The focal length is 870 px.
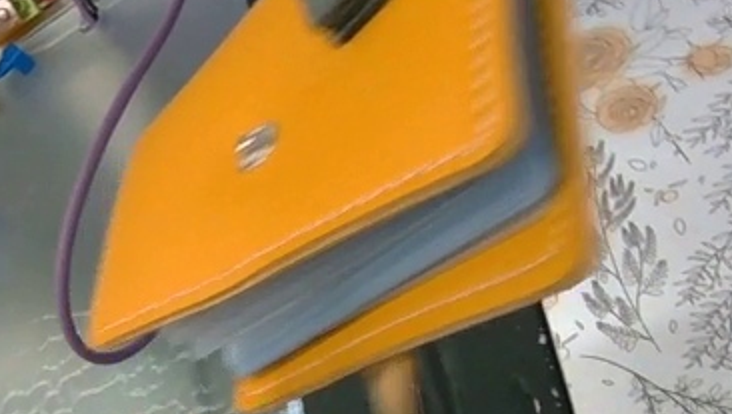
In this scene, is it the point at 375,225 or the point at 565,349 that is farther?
the point at 565,349

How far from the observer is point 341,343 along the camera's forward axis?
0.486ft

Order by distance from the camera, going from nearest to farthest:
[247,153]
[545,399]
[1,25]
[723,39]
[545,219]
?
[545,219]
[247,153]
[545,399]
[723,39]
[1,25]

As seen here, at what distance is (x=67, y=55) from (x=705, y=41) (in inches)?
20.55

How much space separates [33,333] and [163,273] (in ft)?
1.503

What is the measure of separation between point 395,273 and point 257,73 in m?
0.052

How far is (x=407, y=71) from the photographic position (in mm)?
126

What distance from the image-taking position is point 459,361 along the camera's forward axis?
0.406 m

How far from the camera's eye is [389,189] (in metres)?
0.118

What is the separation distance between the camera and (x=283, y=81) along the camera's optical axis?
0.153 m

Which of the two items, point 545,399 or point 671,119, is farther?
point 671,119

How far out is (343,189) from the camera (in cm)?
12.6

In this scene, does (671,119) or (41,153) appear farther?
(41,153)

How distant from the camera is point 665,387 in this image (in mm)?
362

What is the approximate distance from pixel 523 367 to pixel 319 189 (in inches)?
11.09

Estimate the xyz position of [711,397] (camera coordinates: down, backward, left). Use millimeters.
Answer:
(73, -352, -129)

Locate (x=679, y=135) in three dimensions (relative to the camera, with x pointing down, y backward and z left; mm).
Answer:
(-30, -427, -136)

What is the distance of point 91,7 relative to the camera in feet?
2.514

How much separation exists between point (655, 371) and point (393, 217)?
27.5 centimetres

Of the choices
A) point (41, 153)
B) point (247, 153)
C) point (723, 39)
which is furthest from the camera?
point (41, 153)

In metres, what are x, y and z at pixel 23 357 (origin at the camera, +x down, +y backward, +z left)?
(0.101, -0.556, 0.234)

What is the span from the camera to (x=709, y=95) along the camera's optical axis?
0.432 metres
